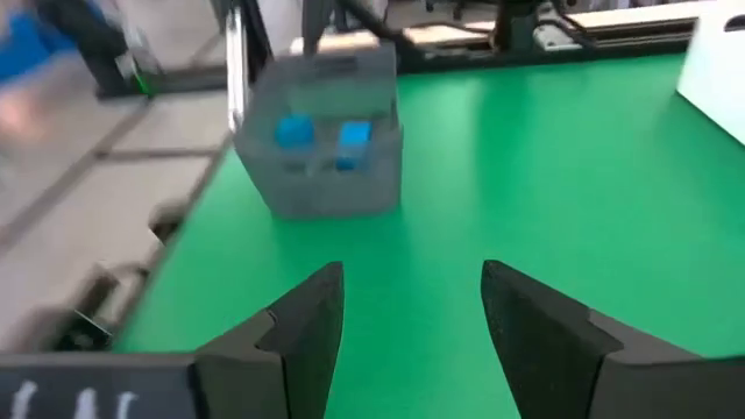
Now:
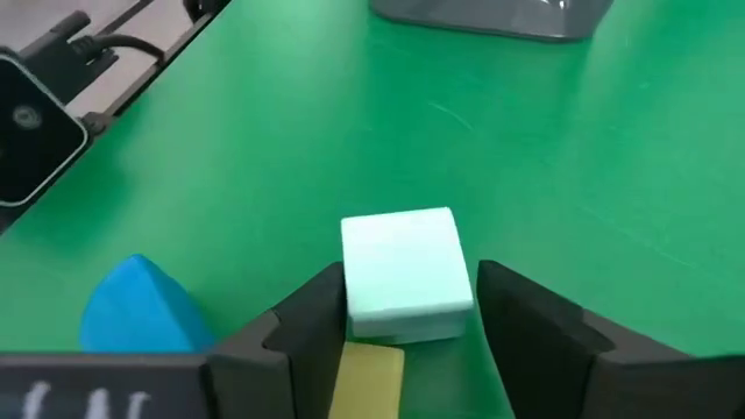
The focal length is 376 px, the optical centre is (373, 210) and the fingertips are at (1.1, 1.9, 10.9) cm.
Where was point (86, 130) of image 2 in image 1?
[110, 333]
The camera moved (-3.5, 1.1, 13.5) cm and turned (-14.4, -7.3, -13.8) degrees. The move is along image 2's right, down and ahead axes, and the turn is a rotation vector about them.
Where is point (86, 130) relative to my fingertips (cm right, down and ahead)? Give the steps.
In image 1: (110, 333)
Lens distortion: small
Without the rotation = (110, 333) rotated by (14.4, 7.3, 13.8) degrees = (173, 177)
Disparity in x = 173 − 86 = 87 px
Pixels from centre = 173 − 373 = -200 px
Depth = (focal length × move right − pixels from centre × move ahead) / disparity = (376 × (-3.5) − (-200) × 13.5) / 87 = (-1316 − (-2700)) / 87 = 1384 / 87 = 15.9 cm
Right of the camera ≈ -12.3 cm
Down from the camera ≈ -3.4 cm
From the fingertips = (right, down, depth) − fingertips = (-12.3, -3.4, 15.9) − (1.1, 1.9, 10.9) = (-13.4, -5.3, 5.0) cm
Would closing now pinch that exact spot? no
